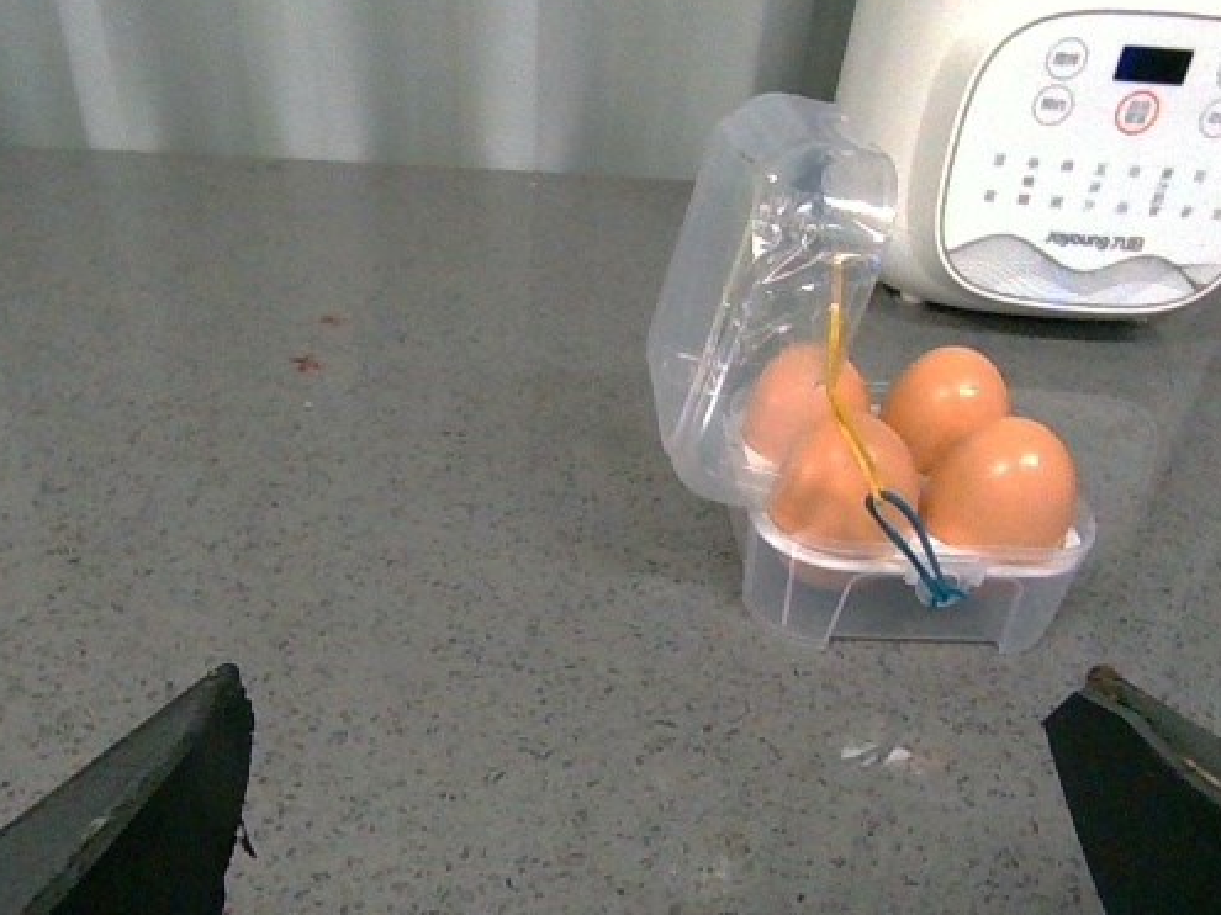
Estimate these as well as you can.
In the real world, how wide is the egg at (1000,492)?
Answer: ~3.8 cm
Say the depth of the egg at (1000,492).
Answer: ~26.4 cm
